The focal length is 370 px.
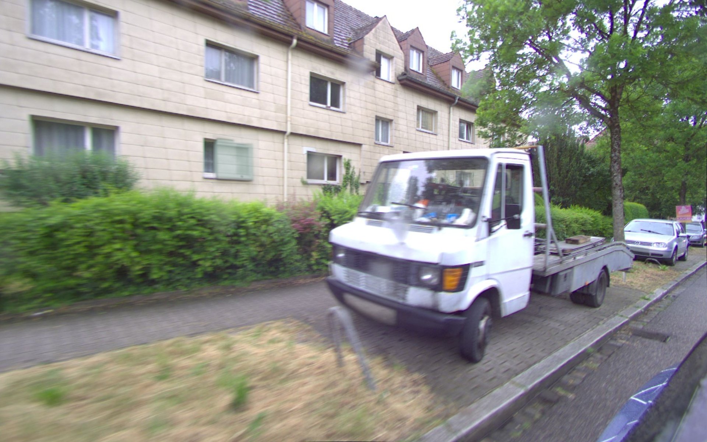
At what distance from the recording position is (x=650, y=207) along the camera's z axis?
1113 inches

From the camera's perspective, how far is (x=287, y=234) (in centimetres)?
610

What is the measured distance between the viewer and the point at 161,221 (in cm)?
501

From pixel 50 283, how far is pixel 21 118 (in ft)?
19.2

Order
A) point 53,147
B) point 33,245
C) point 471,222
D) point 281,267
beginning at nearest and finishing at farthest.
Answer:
point 471,222
point 33,245
point 281,267
point 53,147

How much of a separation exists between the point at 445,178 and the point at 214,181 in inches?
301

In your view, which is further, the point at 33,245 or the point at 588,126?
the point at 588,126

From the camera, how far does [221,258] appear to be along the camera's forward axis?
5717 mm

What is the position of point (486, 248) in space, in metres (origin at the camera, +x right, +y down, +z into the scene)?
(1.31, 0.29, 3.47)

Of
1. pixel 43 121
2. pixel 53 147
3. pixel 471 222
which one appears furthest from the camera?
pixel 43 121

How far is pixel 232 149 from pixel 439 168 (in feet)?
26.4

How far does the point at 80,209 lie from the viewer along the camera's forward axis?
14.6 feet

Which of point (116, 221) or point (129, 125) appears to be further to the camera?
point (129, 125)

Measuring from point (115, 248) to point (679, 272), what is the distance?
1308 centimetres

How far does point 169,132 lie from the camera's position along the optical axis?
977cm

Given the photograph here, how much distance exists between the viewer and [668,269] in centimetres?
1028

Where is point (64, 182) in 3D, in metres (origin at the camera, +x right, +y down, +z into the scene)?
(-5.25, -0.61, 6.77)

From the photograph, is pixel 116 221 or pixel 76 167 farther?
pixel 76 167

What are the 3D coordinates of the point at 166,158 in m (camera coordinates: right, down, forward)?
(-4.85, -1.50, 9.74)

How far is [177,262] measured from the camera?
5275 mm

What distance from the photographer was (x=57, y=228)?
14.3ft

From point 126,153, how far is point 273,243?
5.57 metres

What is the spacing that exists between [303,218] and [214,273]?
65.4 inches
